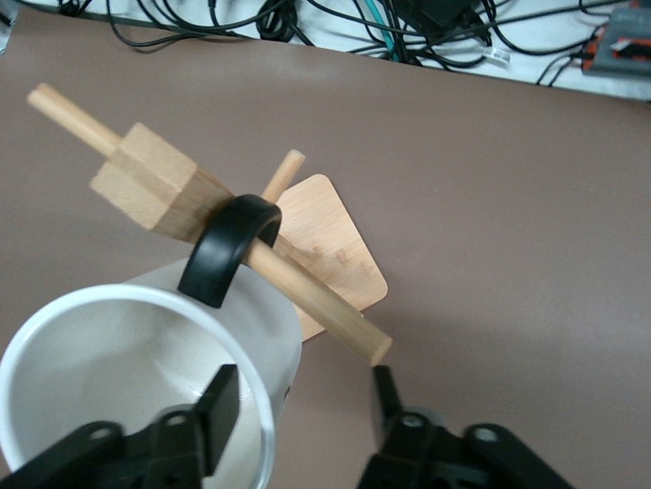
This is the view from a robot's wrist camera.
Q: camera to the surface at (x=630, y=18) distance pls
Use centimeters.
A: 42.3
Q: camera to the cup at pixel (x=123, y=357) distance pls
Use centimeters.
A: 18.6
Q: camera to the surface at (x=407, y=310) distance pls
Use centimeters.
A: 44.3
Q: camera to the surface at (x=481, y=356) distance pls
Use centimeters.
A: 43.3
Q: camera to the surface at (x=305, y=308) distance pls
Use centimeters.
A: 13.0
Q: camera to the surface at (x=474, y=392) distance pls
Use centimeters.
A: 42.8
